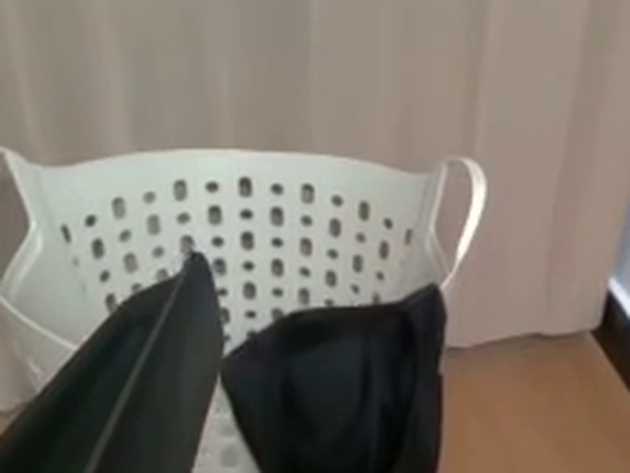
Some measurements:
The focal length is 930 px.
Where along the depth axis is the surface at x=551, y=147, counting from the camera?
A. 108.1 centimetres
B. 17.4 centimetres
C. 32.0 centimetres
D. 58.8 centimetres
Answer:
A
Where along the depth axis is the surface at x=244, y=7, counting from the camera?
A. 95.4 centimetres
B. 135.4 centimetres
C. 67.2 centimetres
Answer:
A
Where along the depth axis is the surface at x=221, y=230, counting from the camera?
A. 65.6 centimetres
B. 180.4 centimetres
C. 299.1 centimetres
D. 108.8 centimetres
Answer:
D
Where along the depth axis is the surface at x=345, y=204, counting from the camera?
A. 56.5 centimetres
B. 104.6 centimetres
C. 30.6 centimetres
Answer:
B
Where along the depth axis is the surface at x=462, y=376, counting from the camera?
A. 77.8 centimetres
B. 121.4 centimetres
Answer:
B
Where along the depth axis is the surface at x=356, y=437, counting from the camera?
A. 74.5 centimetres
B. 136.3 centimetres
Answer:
A
